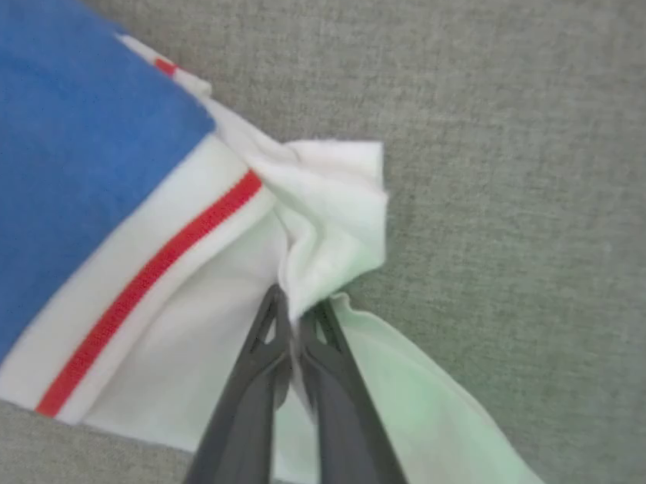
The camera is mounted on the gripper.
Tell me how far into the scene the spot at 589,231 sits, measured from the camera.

9.0 cm

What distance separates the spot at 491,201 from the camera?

8.9 cm

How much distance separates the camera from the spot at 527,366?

9.4 cm

